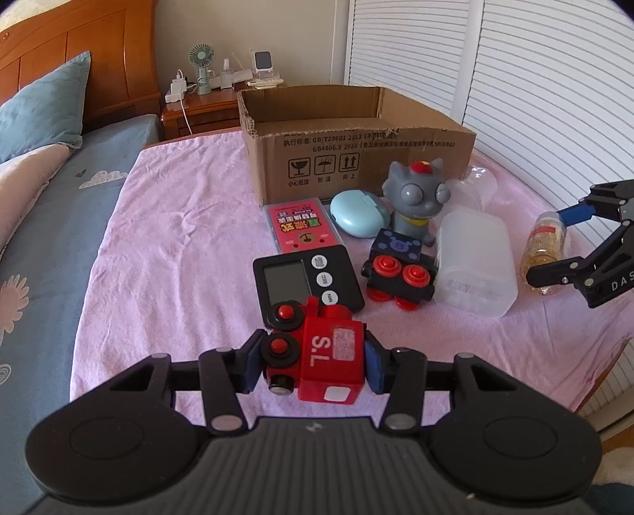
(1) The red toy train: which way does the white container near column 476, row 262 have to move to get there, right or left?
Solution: left
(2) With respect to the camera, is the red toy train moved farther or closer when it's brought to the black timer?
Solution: farther
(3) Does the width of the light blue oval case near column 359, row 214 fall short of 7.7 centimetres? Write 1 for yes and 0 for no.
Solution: 1
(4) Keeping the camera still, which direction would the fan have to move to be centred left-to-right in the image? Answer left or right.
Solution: right
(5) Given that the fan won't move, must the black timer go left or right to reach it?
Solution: left
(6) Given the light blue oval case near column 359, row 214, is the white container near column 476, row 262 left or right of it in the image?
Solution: right
